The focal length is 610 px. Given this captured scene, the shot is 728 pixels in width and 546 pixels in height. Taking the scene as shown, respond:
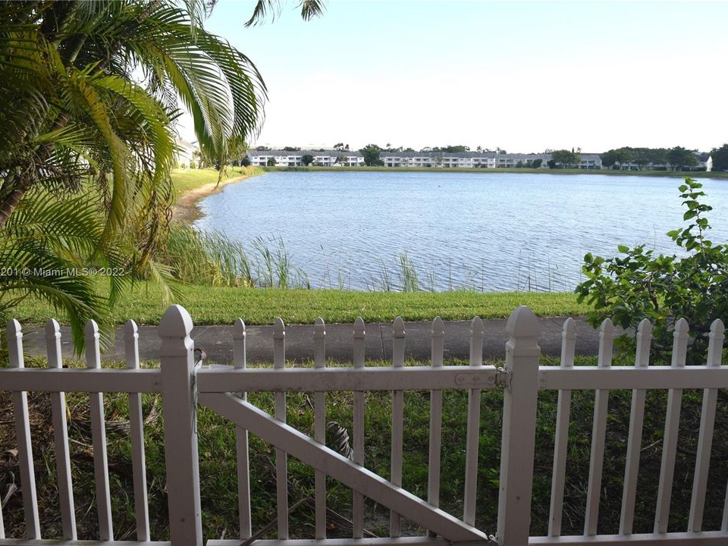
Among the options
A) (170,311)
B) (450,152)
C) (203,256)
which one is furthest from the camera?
(450,152)

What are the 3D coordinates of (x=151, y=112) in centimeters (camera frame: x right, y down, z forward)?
(-129, -97, 369)

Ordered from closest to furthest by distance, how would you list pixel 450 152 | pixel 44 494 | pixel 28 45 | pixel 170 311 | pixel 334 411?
pixel 170 311, pixel 28 45, pixel 44 494, pixel 334 411, pixel 450 152

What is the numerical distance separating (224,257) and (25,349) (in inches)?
280

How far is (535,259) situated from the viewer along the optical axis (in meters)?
17.0

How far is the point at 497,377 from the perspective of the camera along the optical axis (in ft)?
9.52

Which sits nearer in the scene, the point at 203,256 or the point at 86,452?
the point at 86,452

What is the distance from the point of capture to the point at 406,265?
13.7 metres

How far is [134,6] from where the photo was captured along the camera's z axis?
3.92 metres

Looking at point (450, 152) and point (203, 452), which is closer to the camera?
point (203, 452)

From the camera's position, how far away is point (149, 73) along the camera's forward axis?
15.2ft

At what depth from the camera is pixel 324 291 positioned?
1037 cm

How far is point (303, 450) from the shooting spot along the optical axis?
9.69 ft

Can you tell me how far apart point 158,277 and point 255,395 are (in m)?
1.29

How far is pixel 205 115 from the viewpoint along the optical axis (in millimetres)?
4231

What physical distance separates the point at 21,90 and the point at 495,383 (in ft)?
9.15

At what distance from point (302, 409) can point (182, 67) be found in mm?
2698

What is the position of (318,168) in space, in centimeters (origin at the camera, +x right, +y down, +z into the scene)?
(-572, -1301, 7594)

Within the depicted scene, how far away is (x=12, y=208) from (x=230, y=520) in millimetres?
2415

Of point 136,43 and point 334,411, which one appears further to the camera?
point 334,411

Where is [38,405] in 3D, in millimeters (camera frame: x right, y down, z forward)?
(-2456, 998, 4613)

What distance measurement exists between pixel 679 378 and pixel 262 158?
5790 centimetres

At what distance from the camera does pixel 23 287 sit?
3.98 meters
